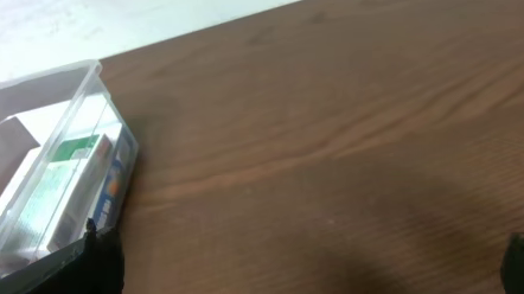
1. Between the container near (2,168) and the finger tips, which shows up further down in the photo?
the finger tips
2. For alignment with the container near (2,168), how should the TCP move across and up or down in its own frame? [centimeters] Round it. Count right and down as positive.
-30, 12
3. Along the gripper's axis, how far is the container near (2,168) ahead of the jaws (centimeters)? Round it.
24
